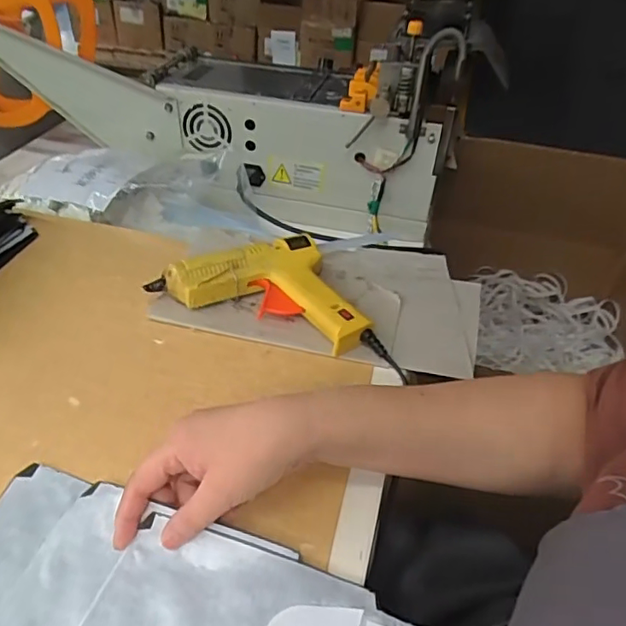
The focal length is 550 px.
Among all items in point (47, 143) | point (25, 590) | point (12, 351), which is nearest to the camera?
point (25, 590)

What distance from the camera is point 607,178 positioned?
1.263 metres

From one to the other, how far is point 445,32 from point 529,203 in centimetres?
78.6

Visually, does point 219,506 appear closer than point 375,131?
Yes

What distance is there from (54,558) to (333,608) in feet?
0.593

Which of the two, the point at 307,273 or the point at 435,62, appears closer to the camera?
the point at 307,273

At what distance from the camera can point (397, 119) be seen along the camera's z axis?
711 mm

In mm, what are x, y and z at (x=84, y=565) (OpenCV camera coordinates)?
(-146, 162, 352)

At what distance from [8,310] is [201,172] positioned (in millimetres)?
377

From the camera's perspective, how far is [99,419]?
444 millimetres

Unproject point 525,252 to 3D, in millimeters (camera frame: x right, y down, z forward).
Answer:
(535, -155, 1426)

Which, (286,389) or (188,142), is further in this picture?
(188,142)

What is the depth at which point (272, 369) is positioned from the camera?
1.662 ft

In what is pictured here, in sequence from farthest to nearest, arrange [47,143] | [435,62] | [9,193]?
[47,143], [435,62], [9,193]

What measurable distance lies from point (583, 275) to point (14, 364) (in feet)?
4.390

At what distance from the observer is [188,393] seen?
474 millimetres

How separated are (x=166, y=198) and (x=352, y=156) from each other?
27.0 cm

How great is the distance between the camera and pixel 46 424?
1.433 feet

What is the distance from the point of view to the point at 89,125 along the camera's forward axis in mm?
807

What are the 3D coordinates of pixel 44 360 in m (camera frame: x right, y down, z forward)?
(-0.240, 0.043, 0.485)

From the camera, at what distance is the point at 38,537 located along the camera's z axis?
0.365m

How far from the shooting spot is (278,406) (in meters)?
0.352

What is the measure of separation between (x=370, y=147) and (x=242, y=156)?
18.7cm
